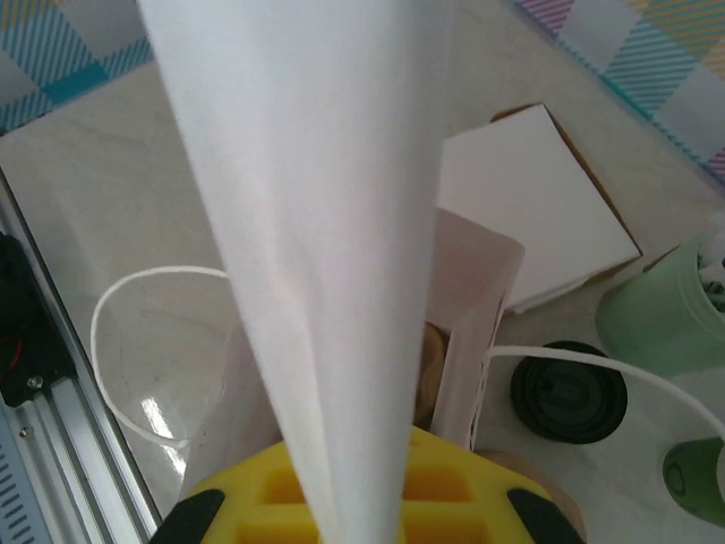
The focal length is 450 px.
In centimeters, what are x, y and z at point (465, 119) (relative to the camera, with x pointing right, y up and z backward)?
(13.9, 19.8, -57.1)

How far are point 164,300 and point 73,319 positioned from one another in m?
0.103

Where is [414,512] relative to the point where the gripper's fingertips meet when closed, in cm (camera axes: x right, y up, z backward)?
(0.6, 0.4, 3.5)

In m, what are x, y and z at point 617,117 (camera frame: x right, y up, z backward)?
(0.334, 0.200, -0.566)

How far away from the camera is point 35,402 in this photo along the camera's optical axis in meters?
0.460

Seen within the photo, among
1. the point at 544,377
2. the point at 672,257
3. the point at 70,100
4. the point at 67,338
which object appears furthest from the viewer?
the point at 70,100

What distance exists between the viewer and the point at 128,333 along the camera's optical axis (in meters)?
0.485

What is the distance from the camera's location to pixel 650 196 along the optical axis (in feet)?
1.721

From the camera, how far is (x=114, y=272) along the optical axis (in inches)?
20.09

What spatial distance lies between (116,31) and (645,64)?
0.707 metres

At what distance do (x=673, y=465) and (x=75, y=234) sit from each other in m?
0.674

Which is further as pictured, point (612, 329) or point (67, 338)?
point (67, 338)

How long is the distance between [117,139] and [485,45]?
0.512 metres

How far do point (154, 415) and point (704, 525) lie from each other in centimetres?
53.5

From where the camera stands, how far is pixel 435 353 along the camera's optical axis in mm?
432

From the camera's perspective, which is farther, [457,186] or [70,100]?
[70,100]

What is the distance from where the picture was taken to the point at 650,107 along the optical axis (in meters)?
0.571

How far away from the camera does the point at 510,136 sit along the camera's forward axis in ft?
1.603

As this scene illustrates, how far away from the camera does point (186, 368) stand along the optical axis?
0.470m

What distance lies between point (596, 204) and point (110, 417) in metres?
0.545

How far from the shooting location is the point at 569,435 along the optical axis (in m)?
0.394

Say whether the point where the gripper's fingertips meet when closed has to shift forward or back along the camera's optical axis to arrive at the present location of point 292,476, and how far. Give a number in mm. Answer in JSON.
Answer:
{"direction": "back", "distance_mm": 23}

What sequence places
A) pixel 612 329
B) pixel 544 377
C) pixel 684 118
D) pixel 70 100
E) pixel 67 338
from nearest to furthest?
pixel 544 377 < pixel 612 329 < pixel 67 338 < pixel 684 118 < pixel 70 100

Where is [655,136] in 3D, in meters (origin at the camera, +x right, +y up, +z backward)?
(0.376, 0.173, -0.556)

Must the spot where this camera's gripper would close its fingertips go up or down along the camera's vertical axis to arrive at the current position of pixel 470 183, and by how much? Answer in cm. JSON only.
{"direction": "up", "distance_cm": 13.0}

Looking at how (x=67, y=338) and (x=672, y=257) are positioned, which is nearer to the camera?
(x=672, y=257)

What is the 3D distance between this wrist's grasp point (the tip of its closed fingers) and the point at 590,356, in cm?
37.3
